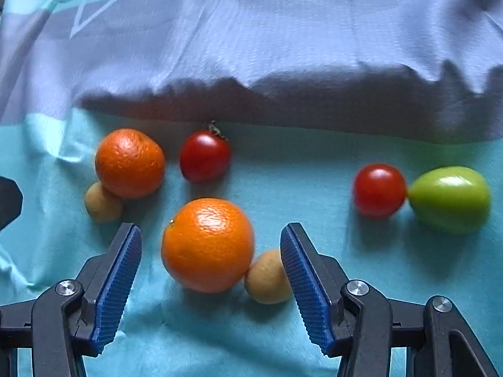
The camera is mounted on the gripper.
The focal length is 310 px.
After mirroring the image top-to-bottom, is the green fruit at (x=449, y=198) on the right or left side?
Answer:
right
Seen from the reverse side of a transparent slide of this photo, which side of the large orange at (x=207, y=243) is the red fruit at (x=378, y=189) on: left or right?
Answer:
left
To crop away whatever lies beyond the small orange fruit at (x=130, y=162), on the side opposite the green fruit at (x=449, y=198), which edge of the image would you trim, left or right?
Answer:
left
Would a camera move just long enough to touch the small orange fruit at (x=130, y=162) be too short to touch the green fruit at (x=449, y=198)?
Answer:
no
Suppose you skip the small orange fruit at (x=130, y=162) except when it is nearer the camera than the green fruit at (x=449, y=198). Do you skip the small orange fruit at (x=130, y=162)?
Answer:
yes
